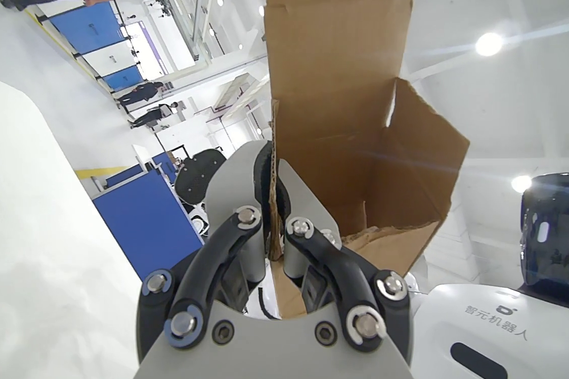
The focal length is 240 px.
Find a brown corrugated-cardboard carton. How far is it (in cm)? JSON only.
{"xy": [373, 151], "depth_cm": 17.4}
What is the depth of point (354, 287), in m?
0.067
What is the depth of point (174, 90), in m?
5.612
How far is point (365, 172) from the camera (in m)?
0.184
